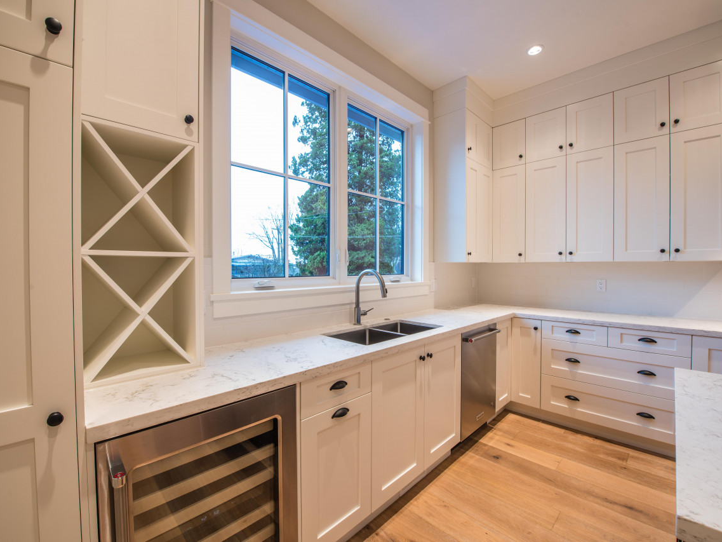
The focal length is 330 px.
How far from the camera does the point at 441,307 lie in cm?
314

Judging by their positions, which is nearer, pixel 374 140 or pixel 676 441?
pixel 676 441

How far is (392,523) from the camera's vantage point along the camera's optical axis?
167 cm

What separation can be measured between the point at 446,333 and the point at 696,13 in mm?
2607

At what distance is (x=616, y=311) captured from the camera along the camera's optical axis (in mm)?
2841

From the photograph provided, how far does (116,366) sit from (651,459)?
10.3ft

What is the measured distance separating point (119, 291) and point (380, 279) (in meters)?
1.28

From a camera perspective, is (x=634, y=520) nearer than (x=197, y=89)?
No

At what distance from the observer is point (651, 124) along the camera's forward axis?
246 cm

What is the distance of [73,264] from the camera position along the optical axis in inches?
31.4

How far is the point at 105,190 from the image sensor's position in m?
1.32

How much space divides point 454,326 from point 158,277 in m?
1.70

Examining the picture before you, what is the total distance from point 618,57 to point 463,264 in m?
2.04

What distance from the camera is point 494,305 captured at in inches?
133

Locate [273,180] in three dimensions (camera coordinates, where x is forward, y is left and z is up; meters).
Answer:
(1.98, 0.52, 0.53)

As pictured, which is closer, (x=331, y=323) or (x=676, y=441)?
(x=676, y=441)

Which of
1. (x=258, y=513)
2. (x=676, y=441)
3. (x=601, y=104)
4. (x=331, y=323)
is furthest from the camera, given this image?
(x=601, y=104)

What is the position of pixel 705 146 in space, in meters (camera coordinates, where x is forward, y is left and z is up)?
(2.28, -2.35, 0.85)

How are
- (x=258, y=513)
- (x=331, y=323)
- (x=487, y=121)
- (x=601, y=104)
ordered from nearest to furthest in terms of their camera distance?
(x=258, y=513) < (x=331, y=323) < (x=601, y=104) < (x=487, y=121)

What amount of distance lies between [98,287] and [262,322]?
29.0 inches

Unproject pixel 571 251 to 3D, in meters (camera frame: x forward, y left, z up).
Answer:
(2.82, -1.79, 0.16)

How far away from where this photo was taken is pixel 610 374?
2401mm

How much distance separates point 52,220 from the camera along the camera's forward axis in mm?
770
